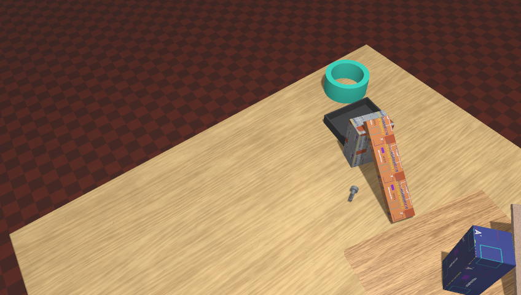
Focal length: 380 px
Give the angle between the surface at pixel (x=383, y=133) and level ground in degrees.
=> about 39°
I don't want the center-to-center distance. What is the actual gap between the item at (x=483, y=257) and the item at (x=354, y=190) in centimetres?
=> about 18.3 cm
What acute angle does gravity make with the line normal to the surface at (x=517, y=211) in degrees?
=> about 22°
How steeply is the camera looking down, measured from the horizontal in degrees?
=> about 52°
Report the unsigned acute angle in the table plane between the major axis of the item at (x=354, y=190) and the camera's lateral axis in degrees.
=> about 64°
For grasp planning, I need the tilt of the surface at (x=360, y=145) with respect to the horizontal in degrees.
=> about 90°
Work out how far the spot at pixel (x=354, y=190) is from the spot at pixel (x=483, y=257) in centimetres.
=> about 26.3 cm
